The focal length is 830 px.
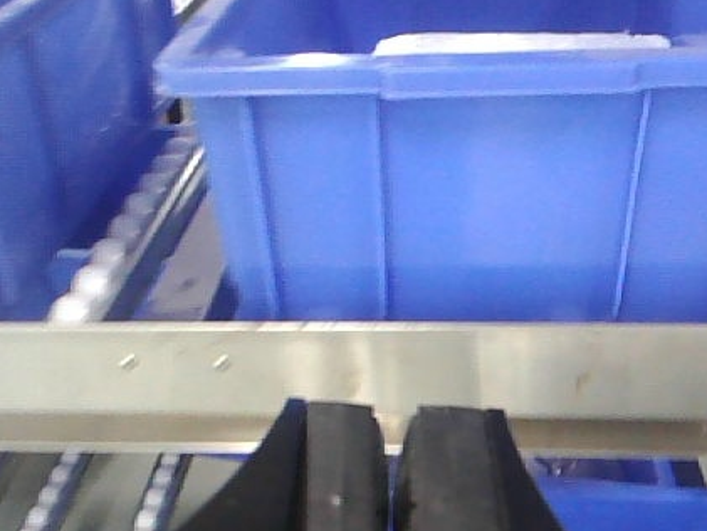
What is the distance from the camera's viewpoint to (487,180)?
1.472 ft

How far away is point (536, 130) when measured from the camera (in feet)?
1.41

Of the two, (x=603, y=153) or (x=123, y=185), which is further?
(x=123, y=185)

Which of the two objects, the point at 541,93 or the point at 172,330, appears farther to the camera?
the point at 172,330

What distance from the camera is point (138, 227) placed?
2.220 feet

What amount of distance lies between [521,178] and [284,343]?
169 mm

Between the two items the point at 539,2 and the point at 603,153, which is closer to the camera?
the point at 603,153

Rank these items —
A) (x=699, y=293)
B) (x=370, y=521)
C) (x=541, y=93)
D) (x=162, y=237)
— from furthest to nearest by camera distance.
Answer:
1. (x=162, y=237)
2. (x=699, y=293)
3. (x=541, y=93)
4. (x=370, y=521)

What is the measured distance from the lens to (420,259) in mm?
478

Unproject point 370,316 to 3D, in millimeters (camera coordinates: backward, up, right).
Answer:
(-507, -31, 10)

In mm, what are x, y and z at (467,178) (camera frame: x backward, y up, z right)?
(-449, 47, 62)

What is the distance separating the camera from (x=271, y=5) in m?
0.61

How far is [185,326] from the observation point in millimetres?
506

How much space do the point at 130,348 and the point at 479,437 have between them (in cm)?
42.5

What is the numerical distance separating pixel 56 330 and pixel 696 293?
377 mm

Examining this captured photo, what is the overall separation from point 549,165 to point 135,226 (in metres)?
0.37

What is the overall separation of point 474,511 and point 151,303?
1.652 feet

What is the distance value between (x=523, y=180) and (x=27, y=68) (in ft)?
1.09

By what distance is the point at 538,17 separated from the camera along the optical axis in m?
0.84

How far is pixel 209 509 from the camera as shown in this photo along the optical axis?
9.0cm

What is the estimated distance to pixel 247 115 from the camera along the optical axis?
17.06 inches

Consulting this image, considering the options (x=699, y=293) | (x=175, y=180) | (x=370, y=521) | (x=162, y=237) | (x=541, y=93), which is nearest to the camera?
(x=370, y=521)

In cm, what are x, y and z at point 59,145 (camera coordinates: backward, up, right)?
(-60.6, 8.6, -21.1)
